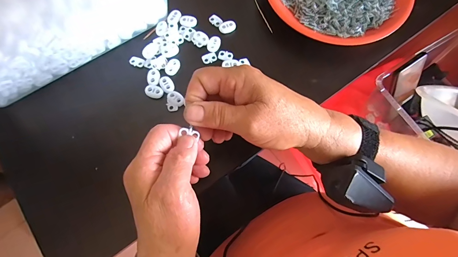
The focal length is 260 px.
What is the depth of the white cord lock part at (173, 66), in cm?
33.4
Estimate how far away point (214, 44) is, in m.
0.343
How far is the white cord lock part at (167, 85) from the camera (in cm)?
32.6
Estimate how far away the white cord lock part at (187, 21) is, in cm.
35.4
